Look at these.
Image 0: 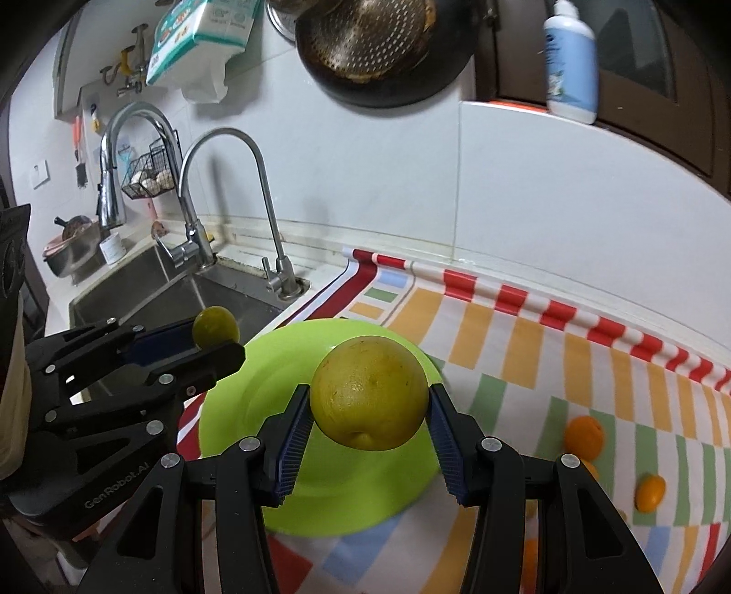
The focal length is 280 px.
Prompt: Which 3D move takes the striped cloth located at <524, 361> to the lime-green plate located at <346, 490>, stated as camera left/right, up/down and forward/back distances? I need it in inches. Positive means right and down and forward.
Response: -7.2, +3.0, -3.6

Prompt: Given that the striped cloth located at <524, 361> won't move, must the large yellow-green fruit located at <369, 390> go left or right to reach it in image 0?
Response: right

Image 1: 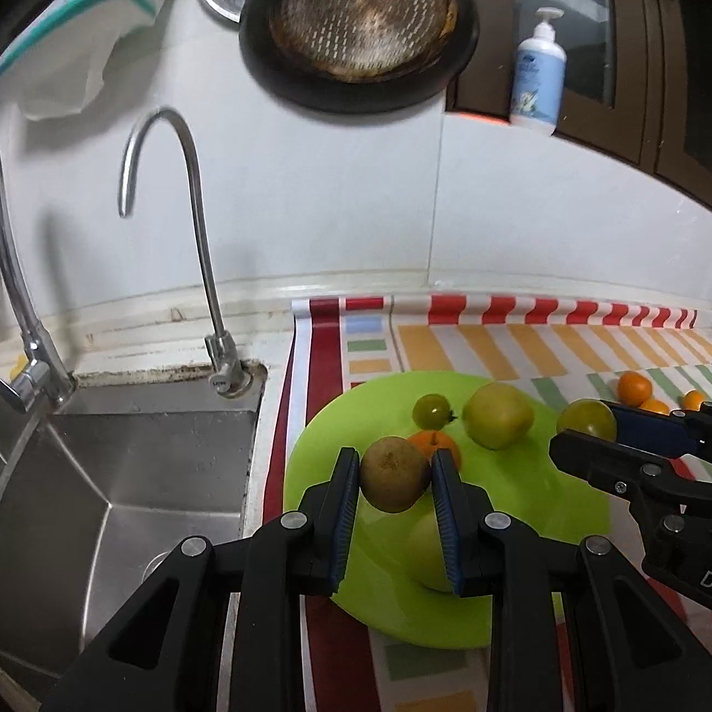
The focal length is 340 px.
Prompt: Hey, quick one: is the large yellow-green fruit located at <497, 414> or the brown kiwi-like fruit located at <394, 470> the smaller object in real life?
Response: brown kiwi-like fruit

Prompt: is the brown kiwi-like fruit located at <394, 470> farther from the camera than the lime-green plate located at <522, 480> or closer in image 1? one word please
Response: closer

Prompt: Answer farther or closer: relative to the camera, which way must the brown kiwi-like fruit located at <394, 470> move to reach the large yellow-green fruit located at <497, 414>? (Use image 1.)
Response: farther

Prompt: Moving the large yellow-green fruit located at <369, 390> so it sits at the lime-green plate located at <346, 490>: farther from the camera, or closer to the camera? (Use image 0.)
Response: farther

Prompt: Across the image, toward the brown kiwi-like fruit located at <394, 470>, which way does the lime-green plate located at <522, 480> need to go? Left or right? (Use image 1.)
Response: left

